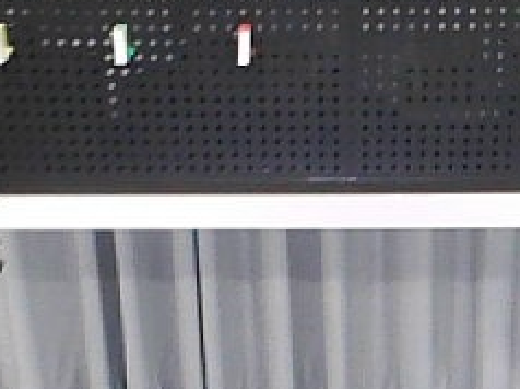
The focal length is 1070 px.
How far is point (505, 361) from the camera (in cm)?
207.7
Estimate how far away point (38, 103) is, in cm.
115.0
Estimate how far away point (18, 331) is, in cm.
213.6
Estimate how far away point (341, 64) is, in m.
1.121
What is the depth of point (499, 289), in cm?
200.0
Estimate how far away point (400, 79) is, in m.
1.122
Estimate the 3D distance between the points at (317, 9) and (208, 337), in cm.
105.0
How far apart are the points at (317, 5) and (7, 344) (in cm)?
137.4
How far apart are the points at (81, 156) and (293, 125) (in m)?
0.237
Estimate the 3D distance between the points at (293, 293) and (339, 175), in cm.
88.2
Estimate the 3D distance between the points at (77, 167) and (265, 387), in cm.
105.0
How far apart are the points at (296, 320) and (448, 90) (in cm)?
100.9
